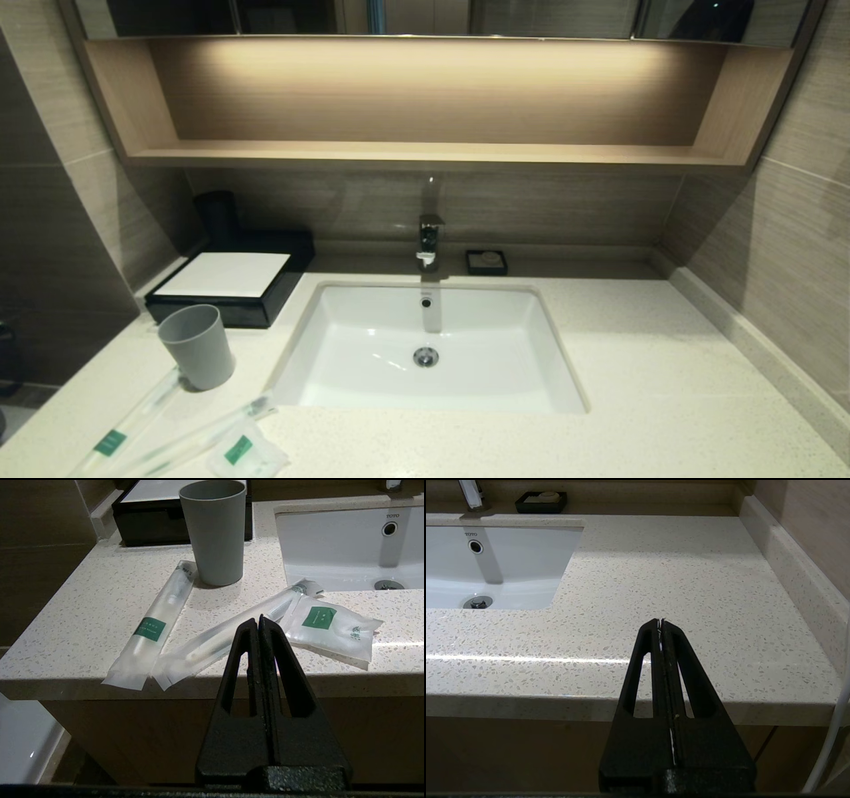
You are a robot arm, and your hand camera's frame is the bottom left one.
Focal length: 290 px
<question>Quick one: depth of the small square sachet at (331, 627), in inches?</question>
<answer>10.6 in</answer>
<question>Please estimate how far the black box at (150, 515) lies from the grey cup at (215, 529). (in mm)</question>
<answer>176 mm</answer>
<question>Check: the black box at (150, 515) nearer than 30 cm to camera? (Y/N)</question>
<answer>N</answer>
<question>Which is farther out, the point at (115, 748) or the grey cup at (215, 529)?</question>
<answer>the point at (115, 748)</answer>
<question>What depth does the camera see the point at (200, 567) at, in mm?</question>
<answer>363 mm</answer>
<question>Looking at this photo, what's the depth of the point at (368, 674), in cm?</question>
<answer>25.0 cm</answer>
